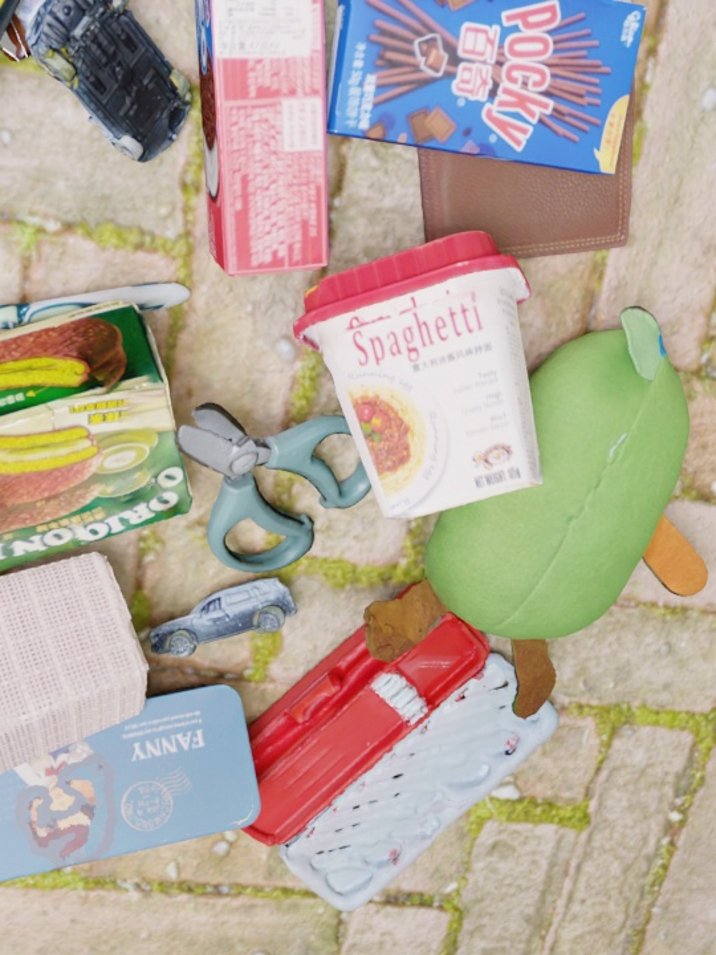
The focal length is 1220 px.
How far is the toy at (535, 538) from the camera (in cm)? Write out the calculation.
Endpoints: (642, 307), (393, 658)
Physical span ≈ 25.4 cm
Span in the image = √((642 - 393)² + (658 - 307)²) = 430 px
Depth = focal length · physical span / span in the image = 1220 · 25.4 / 430 = 72.1 cm
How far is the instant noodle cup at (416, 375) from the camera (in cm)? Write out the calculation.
Endpoints: (394, 254), (476, 501)
Physical span ≈ 13.5 cm
Span in the image = √((476 - 394)² + (501 - 254)²) = 260 px
Depth = focal length · physical span / span in the image = 1220 · 13.5 / 260 = 63.3 cm
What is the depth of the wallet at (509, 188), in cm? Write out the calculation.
Endpoints: (421, 199), (632, 175)
Physical span ≈ 11.6 cm
Span in the image = √((632 - 421)² + (199 - 175)²) = 212 px
Depth = focal length · physical span / span in the image = 1220 · 11.6 / 212 = 66.8 cm
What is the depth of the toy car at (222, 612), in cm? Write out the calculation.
Endpoints: (147, 637), (293, 597)
Physical span ≈ 8.9 cm
Span in the image = √((293 - 147)² + (637 - 597)²) = 151 px
Depth = focal length · physical span / span in the image = 1220 · 8.9 / 151 = 71.9 cm
